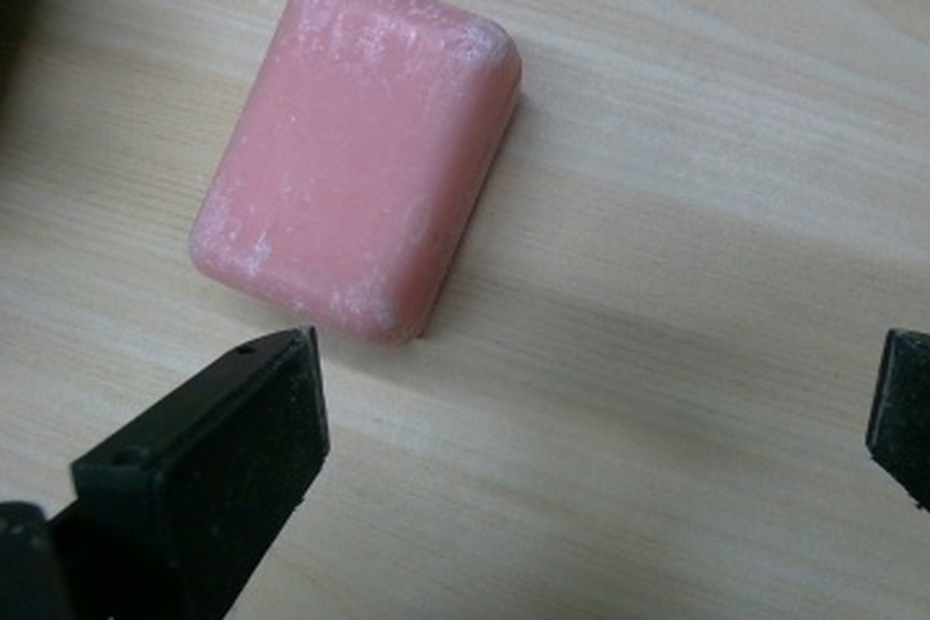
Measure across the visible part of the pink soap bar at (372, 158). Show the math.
Actual size ≈ 5.3 cm
Endpoints: (245, 107), (473, 199)
Size in the image = √((473 − 245)² + (199 − 107)²) = 246 px
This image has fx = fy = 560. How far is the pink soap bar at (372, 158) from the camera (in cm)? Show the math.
Distance from the camera = focal length × actual size ÷ size in the image = 560 × 5.3 ÷ 246 = 12.1 cm
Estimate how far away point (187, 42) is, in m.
0.157
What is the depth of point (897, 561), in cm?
13.1
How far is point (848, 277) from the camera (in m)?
0.136
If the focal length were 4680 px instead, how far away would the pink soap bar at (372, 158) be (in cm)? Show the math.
Distance from the camera = focal length × actual size ÷ size in the image = 4680 × 5.3 ÷ 246 = 100.8 cm
